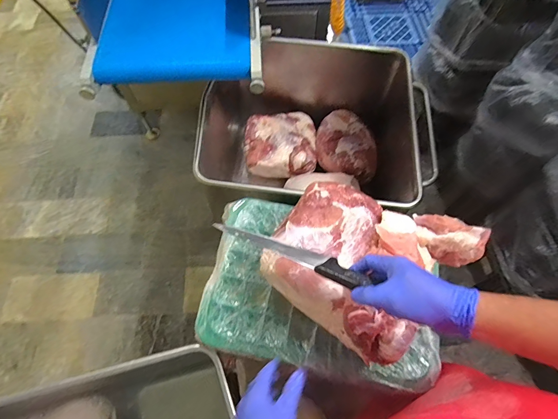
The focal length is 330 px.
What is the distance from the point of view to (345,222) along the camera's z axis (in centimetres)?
63.3

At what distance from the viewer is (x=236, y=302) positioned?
0.718 m

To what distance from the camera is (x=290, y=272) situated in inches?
23.49

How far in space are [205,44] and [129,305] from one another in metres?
1.112

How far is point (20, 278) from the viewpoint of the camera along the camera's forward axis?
4.721 feet

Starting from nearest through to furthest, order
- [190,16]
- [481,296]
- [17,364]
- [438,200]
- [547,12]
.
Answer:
[481,296] < [190,16] < [547,12] < [17,364] < [438,200]

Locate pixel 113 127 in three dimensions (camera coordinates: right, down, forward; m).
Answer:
(-0.940, -0.468, 1.854)

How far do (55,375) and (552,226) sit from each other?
1.802 m

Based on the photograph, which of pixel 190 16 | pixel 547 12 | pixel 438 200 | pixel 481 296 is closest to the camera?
pixel 481 296

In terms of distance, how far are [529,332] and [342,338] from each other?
0.326m

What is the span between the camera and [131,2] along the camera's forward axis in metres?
0.862

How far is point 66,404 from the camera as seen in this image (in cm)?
88.6

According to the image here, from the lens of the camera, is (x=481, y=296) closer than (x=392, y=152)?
Yes

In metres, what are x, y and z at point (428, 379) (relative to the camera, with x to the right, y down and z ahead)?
(0.299, 0.339, 0.650)

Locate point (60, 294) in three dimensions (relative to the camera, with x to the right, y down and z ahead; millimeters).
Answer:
(-953, 372, 1419)

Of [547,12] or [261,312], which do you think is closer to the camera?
[261,312]

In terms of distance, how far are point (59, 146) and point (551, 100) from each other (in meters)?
2.122

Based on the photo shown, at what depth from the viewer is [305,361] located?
0.665 metres

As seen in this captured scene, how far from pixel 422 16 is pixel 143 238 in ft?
6.778

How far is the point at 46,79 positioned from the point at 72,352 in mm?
1614

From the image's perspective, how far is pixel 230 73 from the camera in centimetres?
80.8

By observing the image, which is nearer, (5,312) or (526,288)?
(526,288)

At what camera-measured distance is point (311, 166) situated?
135.4cm
